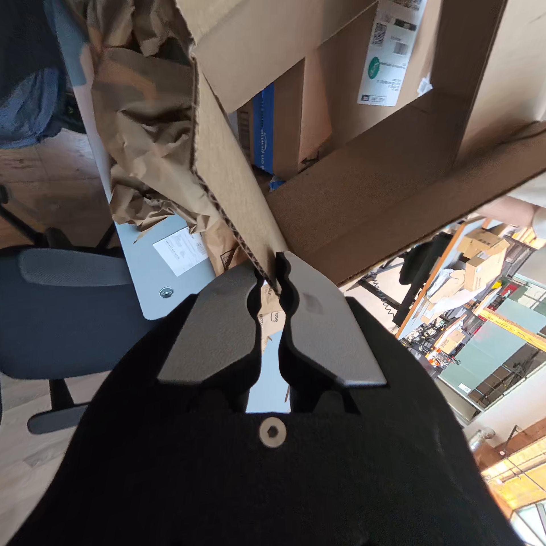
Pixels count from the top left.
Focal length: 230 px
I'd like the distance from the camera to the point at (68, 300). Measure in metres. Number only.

0.662

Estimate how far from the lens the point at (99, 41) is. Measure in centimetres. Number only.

26.0

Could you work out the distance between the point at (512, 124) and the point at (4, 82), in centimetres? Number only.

44.4

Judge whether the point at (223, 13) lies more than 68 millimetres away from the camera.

Yes

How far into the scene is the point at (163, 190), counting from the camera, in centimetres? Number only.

34.9

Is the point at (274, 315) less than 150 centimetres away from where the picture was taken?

Yes

